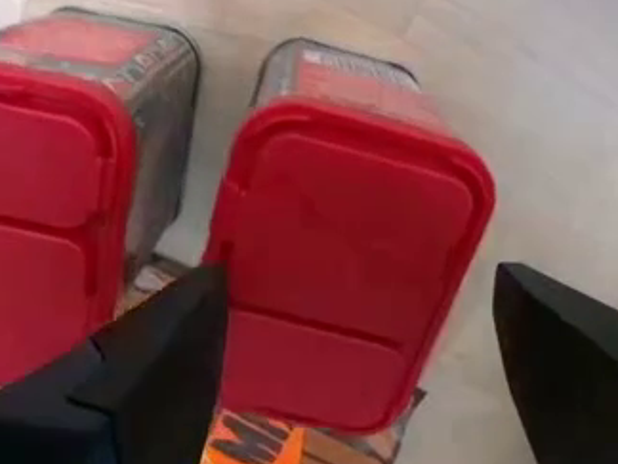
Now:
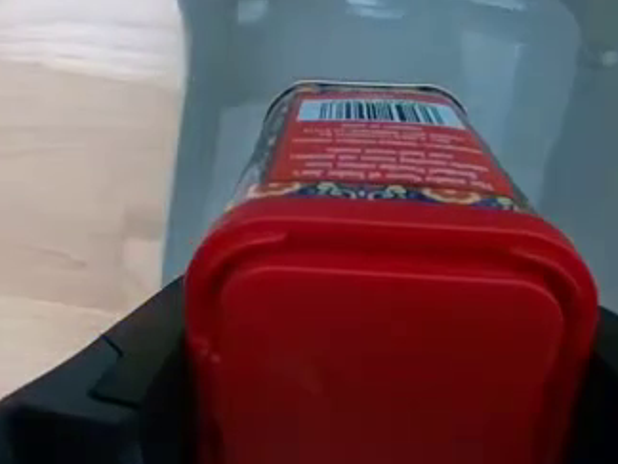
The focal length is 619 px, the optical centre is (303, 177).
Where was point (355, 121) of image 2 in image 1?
moved
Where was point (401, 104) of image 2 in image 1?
moved
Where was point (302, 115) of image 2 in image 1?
moved
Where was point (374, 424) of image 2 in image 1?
moved
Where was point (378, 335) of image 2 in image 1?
moved
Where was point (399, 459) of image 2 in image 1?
moved
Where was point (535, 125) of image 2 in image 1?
out of view
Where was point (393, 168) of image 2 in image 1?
moved
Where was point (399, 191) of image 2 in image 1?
moved
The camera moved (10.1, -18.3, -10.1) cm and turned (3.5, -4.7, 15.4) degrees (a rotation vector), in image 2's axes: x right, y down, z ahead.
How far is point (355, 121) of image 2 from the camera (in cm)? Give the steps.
Match in image 1: it moved, so can't triangulate
Estimated depth: about 10.4 cm
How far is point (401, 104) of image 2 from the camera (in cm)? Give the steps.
Match in image 1: it moved, so can't triangulate
Estimated depth: about 11.6 cm
